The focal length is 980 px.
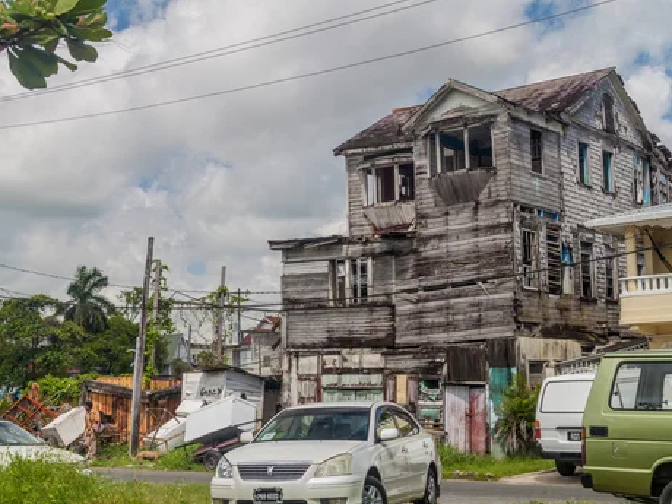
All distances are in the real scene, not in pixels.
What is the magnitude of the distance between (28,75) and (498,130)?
26783 millimetres

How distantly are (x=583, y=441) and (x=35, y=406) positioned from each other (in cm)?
2640

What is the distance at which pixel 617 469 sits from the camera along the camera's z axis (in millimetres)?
10977

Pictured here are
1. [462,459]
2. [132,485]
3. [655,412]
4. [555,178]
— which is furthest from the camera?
[555,178]

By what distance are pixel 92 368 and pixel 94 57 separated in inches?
2386

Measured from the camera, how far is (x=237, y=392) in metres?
34.7

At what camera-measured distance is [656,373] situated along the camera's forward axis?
1114 cm

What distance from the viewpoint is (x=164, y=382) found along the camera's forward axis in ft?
136

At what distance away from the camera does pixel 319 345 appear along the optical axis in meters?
33.4

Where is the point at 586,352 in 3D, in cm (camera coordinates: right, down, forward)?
(814, 328, 3201)

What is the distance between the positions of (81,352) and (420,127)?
36138 mm

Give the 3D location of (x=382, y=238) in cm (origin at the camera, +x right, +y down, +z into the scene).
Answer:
(152, -43, 3251)

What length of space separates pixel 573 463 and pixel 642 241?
34.0 ft

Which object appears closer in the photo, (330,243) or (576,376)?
(576,376)

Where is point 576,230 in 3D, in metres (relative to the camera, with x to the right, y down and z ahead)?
(7.97, -0.72, 32.74)

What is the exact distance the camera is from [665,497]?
420 inches

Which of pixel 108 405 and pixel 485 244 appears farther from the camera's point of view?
pixel 108 405

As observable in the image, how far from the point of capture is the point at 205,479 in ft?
76.1

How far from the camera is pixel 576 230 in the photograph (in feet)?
107

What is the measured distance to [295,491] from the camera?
37.7 ft

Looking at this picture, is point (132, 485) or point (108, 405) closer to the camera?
point (132, 485)

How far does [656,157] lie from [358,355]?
15.5m

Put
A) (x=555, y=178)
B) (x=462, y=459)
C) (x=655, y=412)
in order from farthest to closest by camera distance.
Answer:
(x=555, y=178), (x=462, y=459), (x=655, y=412)
